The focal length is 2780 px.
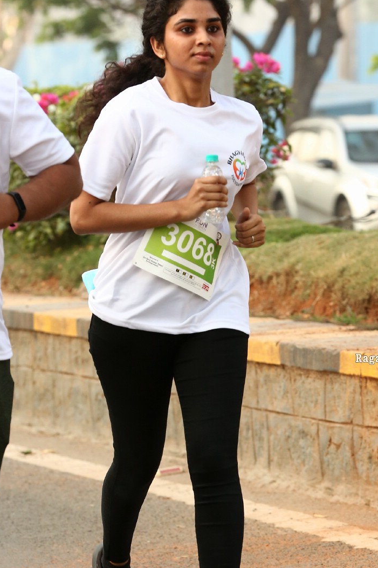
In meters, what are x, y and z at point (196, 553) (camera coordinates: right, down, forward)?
(0.03, 1.09, 11.23)

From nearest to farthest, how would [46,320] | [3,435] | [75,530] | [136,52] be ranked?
[3,435] → [136,52] → [75,530] → [46,320]

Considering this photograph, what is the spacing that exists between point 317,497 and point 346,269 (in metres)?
2.48

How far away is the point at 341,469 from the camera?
41.7ft

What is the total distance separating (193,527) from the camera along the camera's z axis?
1233 centimetres

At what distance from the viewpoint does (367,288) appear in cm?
1463

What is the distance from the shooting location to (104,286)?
27.3ft

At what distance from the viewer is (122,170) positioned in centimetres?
821

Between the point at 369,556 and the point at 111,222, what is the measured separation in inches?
121

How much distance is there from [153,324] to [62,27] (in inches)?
1919

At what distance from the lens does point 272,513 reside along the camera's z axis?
491 inches

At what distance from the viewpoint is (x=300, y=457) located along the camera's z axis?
1326cm

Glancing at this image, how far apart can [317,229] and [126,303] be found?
458 inches

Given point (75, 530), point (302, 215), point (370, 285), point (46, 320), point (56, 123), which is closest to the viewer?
point (75, 530)

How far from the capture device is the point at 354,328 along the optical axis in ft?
46.6

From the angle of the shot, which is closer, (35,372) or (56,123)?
(35,372)

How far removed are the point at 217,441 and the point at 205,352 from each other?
276 millimetres

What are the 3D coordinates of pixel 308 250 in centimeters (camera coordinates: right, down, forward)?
(70, -20, 1626)

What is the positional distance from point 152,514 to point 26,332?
17.3ft

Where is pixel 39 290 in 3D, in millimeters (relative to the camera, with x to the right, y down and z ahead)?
(-1140, 51, 21146)

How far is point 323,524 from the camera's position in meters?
11.9

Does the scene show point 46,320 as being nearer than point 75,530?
No

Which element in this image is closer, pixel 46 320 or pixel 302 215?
pixel 46 320
